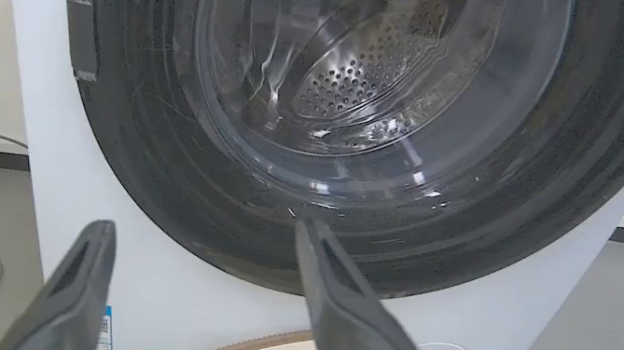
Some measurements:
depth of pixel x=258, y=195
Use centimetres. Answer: ~45.8cm.
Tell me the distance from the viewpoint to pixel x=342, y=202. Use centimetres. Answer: ~49.5cm.
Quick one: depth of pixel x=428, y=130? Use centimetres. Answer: ~49.9cm.
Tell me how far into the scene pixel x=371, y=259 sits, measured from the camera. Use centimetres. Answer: ~47.9cm.
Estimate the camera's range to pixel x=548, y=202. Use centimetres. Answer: ~46.4cm.
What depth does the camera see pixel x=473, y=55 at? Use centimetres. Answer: ~46.4cm.
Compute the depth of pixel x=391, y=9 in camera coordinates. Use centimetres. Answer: ~44.2cm.
